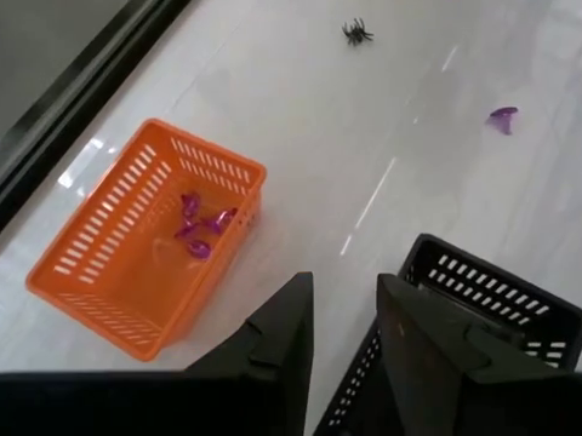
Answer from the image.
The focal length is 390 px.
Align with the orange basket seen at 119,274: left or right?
Should be left.

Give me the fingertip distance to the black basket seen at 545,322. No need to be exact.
21cm away.

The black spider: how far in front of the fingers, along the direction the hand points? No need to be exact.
Roughly 34cm.

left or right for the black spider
Looks like right.

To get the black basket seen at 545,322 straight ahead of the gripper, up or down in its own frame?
To aim directly at the black basket seen at 545,322, the end effector must shift, in its own frame, down.

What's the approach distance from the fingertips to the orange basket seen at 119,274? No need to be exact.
I'd say 19cm.

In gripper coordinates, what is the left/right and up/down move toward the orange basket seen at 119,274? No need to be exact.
It's 17cm left and 9cm down in the gripper's frame.

